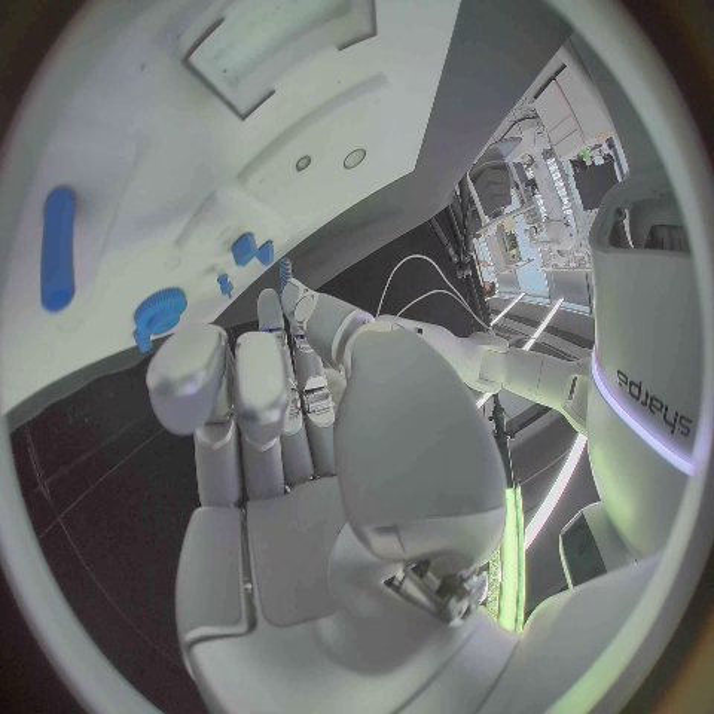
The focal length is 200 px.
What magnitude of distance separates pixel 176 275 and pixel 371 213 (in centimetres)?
30.0

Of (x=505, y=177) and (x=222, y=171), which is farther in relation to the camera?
(x=505, y=177)

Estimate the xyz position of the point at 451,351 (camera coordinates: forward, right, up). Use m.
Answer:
(0.351, 0.190, 0.007)

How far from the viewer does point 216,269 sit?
0.626 ft

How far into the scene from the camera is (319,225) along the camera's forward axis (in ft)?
0.83

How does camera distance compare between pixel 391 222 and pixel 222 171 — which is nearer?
pixel 222 171

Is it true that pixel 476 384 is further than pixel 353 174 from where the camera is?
Yes

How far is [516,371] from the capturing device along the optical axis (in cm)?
36.6

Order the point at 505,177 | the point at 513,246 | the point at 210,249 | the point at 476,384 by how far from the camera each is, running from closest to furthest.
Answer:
the point at 210,249, the point at 476,384, the point at 505,177, the point at 513,246

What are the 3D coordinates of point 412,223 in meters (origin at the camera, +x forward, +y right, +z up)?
(0.541, 0.188, 0.320)

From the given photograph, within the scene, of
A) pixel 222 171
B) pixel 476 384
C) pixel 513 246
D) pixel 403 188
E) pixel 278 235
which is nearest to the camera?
pixel 222 171

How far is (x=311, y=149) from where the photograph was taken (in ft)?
0.38

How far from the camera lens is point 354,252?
1.719 ft

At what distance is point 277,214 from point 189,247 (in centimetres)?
8.5

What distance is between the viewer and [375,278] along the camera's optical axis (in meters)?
0.71

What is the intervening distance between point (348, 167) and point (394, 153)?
0.06 m

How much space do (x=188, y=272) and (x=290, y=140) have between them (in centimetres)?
14.2

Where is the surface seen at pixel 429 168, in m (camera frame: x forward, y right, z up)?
(0.241, 0.119, 0.228)

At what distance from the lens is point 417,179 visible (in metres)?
0.26

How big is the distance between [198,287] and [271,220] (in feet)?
0.37

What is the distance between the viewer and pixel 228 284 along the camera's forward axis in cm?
19.1

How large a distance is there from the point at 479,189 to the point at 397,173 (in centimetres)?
177.2

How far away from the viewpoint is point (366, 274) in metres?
0.71
